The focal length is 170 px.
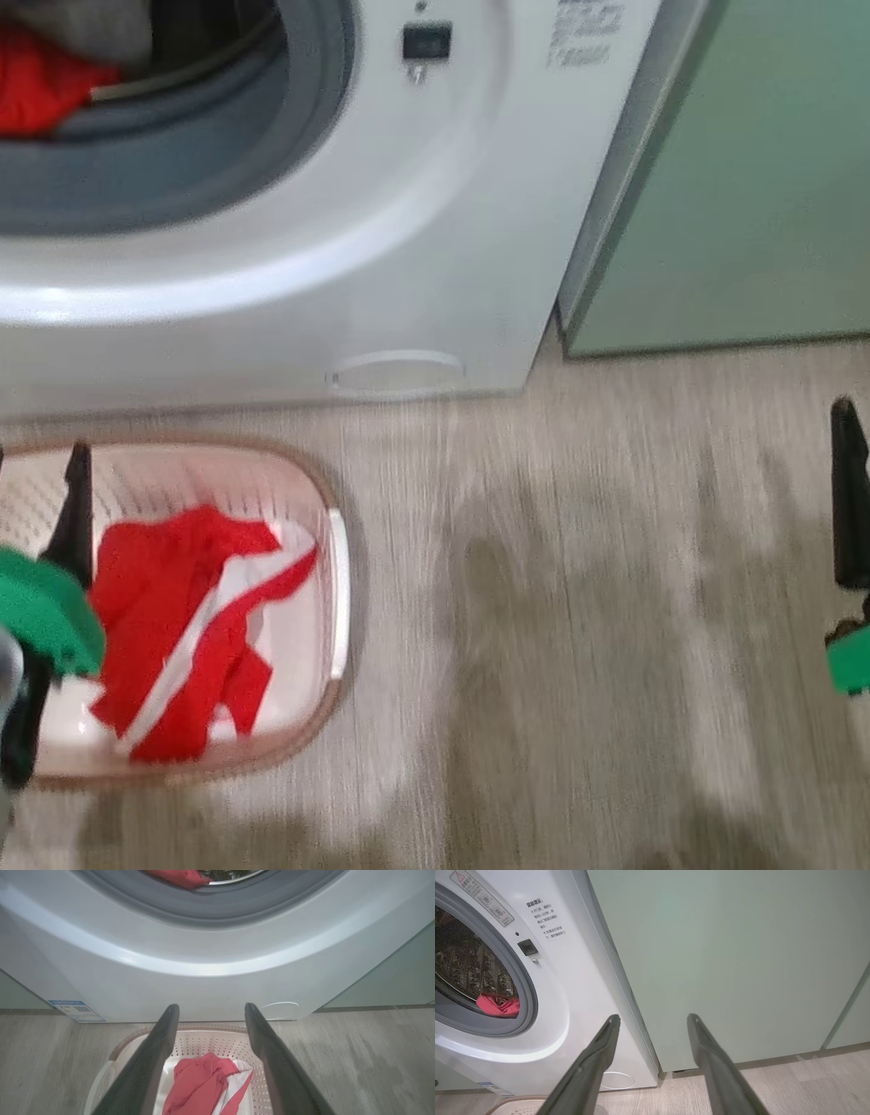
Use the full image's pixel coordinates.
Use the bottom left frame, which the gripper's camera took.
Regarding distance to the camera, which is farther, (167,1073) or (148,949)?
(167,1073)

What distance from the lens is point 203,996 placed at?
0.347m

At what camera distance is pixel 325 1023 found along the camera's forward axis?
0.554 m

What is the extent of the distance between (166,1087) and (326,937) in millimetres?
442

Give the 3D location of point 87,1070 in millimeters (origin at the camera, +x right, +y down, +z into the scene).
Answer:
(-334, 180, 410)

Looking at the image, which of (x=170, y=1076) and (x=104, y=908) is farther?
(x=170, y=1076)

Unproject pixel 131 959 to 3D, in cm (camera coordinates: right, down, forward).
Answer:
(-13.3, -6.2, 25.4)

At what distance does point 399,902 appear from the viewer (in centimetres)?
19.1

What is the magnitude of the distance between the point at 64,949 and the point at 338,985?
489 millimetres

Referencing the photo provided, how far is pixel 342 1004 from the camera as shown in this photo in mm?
461

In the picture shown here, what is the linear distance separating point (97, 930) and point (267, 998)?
32.6 cm

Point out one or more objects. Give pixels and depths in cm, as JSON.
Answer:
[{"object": "garment", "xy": [201, 1084], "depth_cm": 32.3}]

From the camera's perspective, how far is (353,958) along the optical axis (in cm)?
27.8

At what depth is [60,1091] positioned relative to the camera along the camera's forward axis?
379mm

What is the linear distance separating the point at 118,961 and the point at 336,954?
34.3cm

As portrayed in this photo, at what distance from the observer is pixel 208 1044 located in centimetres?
37.9

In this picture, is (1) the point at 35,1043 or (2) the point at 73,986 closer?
(2) the point at 73,986

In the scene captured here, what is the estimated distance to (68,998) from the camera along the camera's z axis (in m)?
0.326
